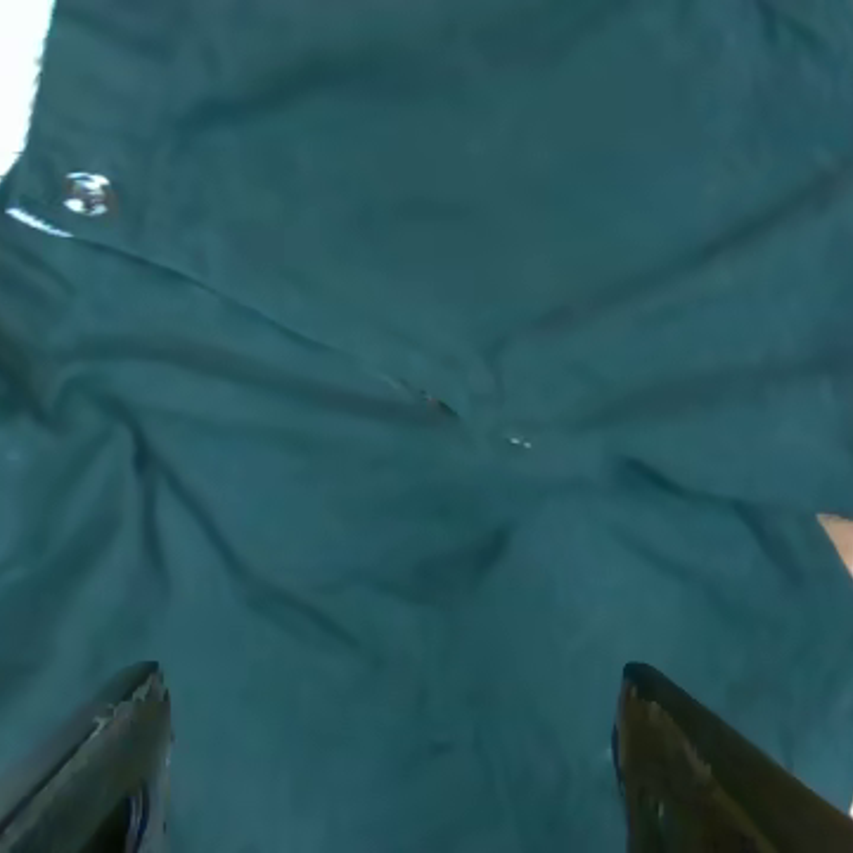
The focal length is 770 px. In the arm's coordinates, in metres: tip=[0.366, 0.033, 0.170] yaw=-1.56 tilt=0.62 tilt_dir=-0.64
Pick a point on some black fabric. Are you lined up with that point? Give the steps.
Black fabric: pixel (380, 437)
Spot straight below the gripper: (187, 535)
Error right in the picture ≈ 0.071 m
Error up in the picture ≈ 0.034 m
Picture right, in the arm's axes = (cos(yaw), sin(yaw)) = (cos(-1.56), sin(-1.56)) = (0.011, -1.000)
Picture up, in the arm's axes = (-sin(yaw), cos(yaw)) = (1.000, 0.011)
Move = error right · picture right + error up · picture up = 0.071 · (0.011, -1.000) + 0.034 · (1.000, 0.011) = (0.035, -0.071) m
Target = tip + move = (0.366, 0.033) + (0.035, -0.071) = (0.401, -0.038) m
Distance to move = √(0.035² + (-0.071)²) = 0.079 m
Lined up (within 0.02 m)? 0.079 ≥ 0.02, so no
